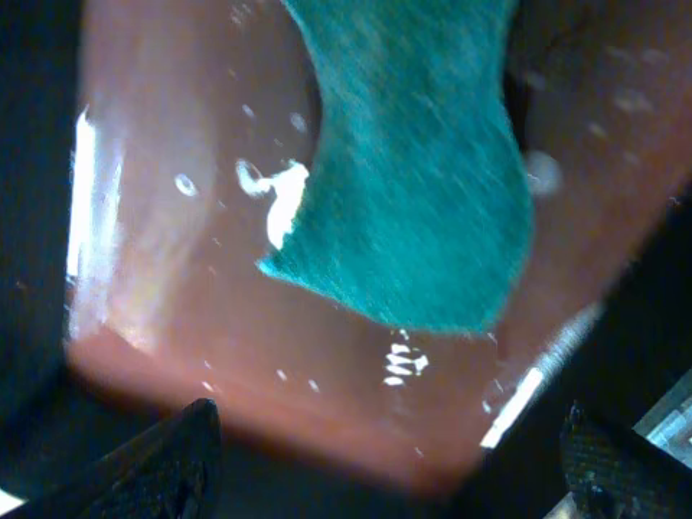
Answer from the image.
**Question:** How far are the tips of the gripper jaws from the green sponge @ x=411, y=173 (inches)? Digits only.
**Answer:** 2

